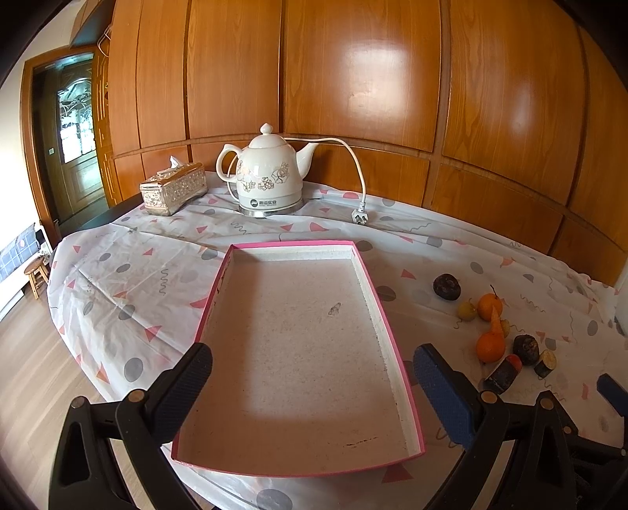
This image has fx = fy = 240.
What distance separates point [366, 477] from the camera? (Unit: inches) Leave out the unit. 5.2
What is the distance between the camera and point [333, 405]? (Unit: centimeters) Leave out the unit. 18.6
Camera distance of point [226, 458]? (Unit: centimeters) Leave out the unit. 14.1
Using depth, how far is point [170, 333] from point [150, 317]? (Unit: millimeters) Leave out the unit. 49
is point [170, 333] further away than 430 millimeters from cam Nope.
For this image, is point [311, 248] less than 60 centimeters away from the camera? Yep.
